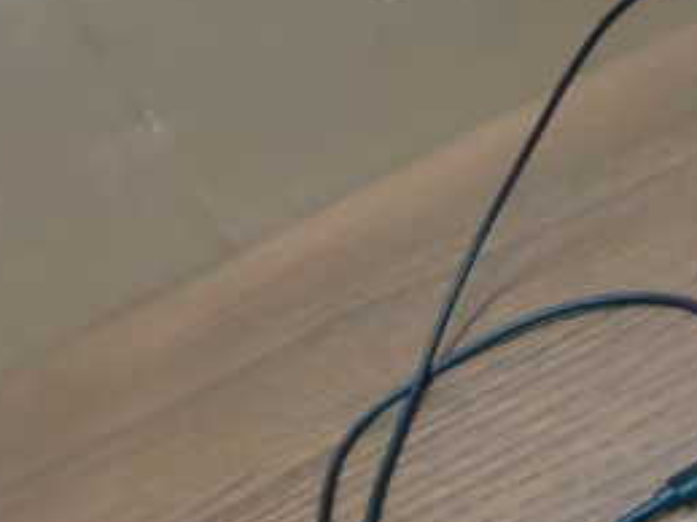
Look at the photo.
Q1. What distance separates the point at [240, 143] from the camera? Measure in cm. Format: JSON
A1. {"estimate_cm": 63.4}

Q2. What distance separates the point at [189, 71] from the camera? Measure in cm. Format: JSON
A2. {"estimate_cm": 60.8}

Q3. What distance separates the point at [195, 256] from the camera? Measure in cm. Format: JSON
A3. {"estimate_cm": 67.8}

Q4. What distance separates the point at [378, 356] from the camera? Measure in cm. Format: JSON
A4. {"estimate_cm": 46.5}

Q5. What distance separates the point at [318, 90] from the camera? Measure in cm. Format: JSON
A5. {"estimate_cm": 61.5}

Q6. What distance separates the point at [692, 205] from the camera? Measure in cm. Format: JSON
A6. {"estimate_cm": 42.7}

